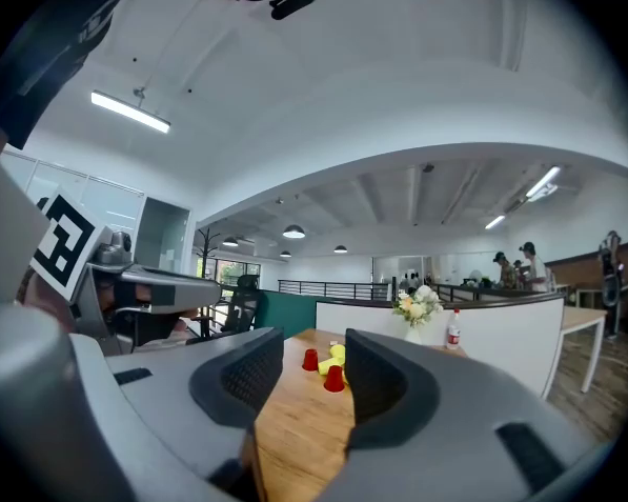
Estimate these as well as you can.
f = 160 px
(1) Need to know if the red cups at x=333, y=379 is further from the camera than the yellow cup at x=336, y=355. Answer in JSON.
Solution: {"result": false}
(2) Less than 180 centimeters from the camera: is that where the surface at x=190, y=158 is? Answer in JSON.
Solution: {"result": false}
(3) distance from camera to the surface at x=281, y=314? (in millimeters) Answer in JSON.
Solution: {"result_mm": 1320}
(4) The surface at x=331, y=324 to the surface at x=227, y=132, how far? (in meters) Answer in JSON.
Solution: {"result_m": 3.239}
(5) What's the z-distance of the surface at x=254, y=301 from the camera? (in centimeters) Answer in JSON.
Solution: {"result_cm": 141.7}
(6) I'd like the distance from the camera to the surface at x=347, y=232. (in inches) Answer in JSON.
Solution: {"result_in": 231.9}
